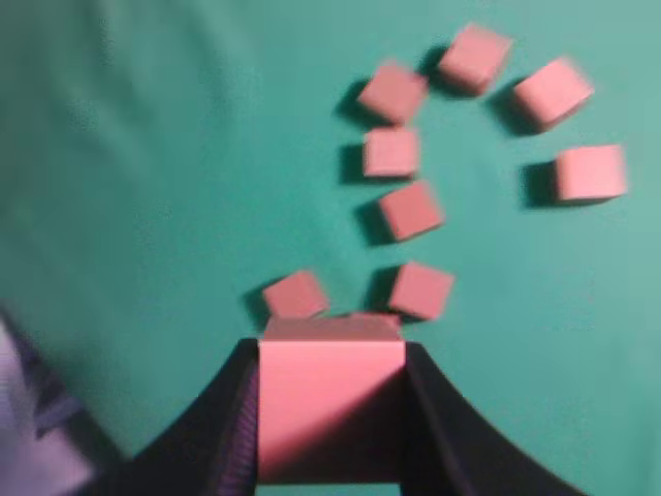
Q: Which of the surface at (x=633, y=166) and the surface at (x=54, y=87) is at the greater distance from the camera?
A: the surface at (x=54, y=87)
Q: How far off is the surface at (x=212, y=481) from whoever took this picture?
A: 68 mm
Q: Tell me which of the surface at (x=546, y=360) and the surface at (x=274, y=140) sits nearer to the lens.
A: the surface at (x=546, y=360)
